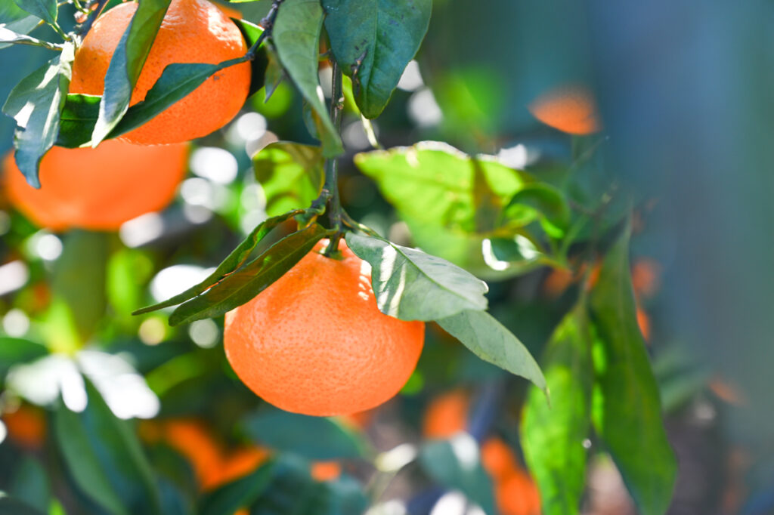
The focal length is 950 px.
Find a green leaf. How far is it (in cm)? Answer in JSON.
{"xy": [443, 185], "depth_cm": 39.3}
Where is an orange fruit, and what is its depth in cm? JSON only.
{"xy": [322, 339], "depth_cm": 27.8}
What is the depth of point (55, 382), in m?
0.491
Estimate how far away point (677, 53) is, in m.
0.149
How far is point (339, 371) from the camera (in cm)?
27.9
